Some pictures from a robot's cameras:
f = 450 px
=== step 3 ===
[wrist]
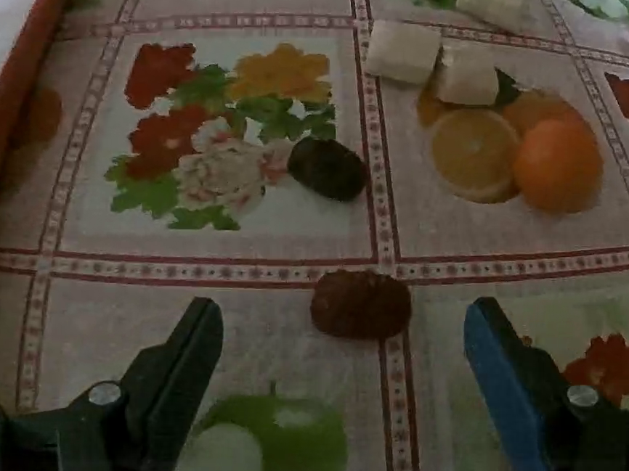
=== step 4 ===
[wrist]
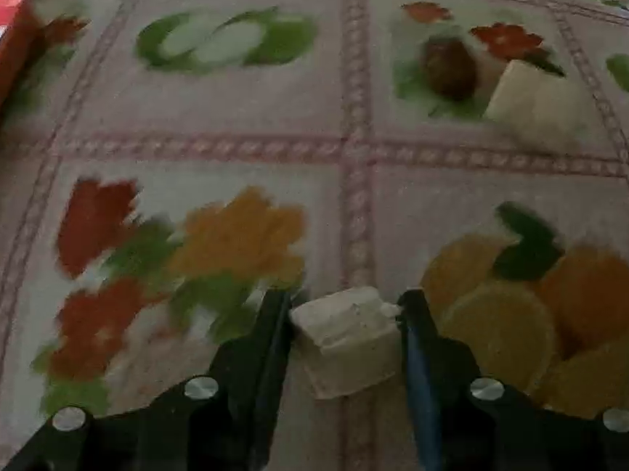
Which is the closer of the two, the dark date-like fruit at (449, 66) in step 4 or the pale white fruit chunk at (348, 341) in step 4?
The nearer one is the pale white fruit chunk.
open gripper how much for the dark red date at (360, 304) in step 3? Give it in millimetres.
Around 29 mm across.
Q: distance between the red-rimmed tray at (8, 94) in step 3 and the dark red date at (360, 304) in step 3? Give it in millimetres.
The distance is about 158 mm.
